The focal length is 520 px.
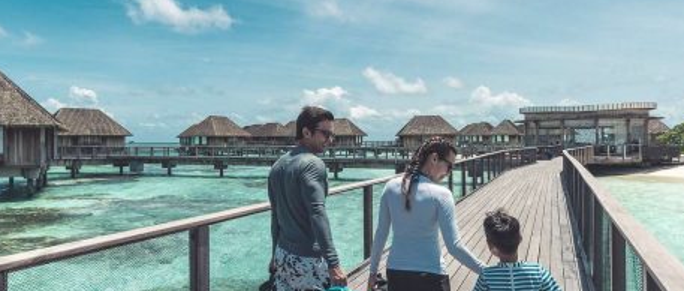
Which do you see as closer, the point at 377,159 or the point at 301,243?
the point at 301,243

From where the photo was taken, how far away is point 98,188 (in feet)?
113

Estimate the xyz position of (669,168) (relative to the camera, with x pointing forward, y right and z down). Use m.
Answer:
(35.12, 22.76, 1.63)

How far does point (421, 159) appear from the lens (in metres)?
2.70

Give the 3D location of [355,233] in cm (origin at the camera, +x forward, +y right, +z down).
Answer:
(1509, 41, 255)

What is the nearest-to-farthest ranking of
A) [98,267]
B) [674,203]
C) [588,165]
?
[98,267], [674,203], [588,165]

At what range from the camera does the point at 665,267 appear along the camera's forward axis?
203 centimetres

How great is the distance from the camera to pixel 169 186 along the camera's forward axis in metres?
35.6

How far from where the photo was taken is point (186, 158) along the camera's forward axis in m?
39.2

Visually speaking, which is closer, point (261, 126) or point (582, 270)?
point (582, 270)

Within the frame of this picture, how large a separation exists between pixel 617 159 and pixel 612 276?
34865mm

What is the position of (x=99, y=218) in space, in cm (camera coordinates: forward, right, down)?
(2214, -1003, 304)

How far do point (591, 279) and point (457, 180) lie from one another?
25336 mm

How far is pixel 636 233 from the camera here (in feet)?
9.02

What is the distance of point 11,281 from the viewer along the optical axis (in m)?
2.51

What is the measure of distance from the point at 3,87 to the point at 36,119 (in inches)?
104

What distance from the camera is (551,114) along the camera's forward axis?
40667 millimetres

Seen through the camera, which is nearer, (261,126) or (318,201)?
(318,201)

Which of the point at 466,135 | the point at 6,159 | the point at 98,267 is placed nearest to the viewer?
the point at 98,267

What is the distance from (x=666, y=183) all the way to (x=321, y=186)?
30735 mm

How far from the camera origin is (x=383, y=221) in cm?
275

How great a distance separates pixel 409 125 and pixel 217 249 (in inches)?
1889

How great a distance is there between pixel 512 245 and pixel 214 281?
22.9 ft
